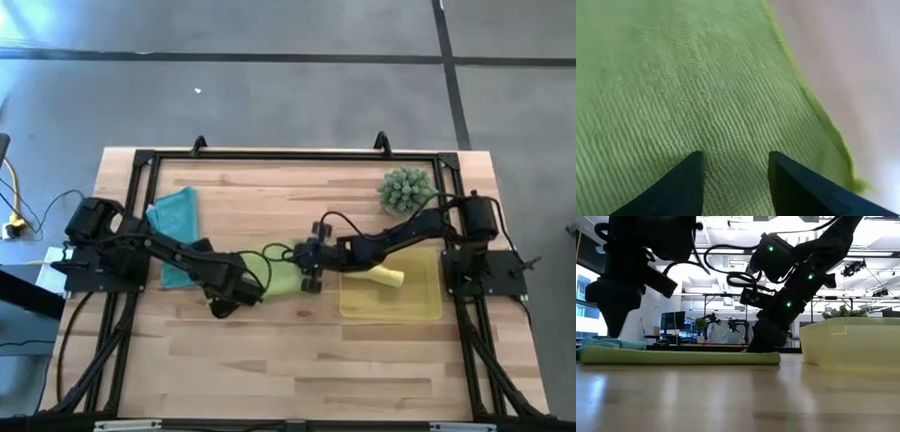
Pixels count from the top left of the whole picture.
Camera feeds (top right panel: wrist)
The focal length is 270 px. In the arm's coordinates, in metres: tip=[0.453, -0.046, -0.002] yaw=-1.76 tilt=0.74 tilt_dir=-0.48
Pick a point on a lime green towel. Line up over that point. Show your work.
Lime green towel: at (611, 75)
Where the gripper would land: (731, 165)
Error right in the image ≈ -0.054 m
Error up in the image ≈ 0.038 m
Image right, in the arm's axes = (cos(yaw), sin(yaw)) = (cos(-1.76), sin(-1.76)) = (-0.188, -0.982)
Image up, in the arm's axes = (-sin(yaw), cos(yaw)) = (0.982, -0.188)
Move = error right × image right + error up × image up = -0.054 × (-0.188, -0.982) + 0.038 × (0.982, -0.188) = (0.047, 0.046) m
Goal = tip + move = (0.453, -0.046) + (0.047, 0.046) = (0.500, 0.000) m
Distance to move = √(0.047² + 0.046²) = 0.066 m
Lined up before moving (within 0.02 m)? 0.066 ≥ 0.02, so no
